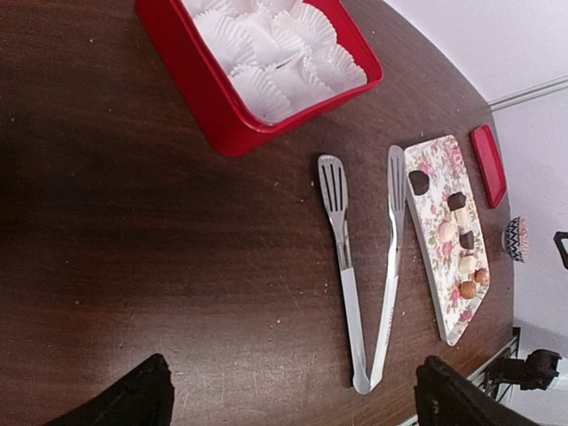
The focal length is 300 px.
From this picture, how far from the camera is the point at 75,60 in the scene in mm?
161

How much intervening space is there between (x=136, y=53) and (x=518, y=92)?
3.362ft

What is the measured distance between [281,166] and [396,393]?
29.9 centimetres

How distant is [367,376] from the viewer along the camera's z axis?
0.28 m

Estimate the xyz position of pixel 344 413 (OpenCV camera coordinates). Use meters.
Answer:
(0.055, 0.197, 0.263)

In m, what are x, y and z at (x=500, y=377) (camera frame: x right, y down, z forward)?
(0.476, 0.354, 0.503)

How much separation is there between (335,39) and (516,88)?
2.618 feet

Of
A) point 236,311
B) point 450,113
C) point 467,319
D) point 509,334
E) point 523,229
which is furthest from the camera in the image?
point 509,334

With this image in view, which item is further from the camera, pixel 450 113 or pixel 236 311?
pixel 450 113

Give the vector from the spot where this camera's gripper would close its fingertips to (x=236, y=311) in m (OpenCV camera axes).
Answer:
(-0.043, 0.015, 0.123)

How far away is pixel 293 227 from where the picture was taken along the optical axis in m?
0.26

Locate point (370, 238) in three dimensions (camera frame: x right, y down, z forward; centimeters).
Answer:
(8.4, 1.7, 31.3)

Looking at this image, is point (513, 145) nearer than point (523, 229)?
No

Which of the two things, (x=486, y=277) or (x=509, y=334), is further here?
(x=509, y=334)

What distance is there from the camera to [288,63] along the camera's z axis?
0.25 meters

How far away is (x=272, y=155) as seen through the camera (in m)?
0.25

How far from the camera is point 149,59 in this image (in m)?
0.20

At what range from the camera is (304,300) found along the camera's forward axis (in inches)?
9.98

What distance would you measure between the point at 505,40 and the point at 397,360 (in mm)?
762

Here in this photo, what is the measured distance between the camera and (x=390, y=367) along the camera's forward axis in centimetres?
31.0

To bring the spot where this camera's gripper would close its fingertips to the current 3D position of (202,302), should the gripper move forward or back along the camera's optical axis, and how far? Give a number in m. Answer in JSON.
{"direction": "forward", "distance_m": 0.110}

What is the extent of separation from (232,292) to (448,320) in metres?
0.35

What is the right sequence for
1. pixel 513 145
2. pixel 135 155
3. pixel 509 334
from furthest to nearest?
pixel 513 145
pixel 509 334
pixel 135 155

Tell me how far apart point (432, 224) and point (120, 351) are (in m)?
0.39

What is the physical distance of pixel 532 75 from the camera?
0.61 meters

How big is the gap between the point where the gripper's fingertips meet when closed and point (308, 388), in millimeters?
179

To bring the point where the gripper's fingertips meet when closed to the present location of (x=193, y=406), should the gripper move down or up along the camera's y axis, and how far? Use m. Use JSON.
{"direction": "down", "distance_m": 0.083}
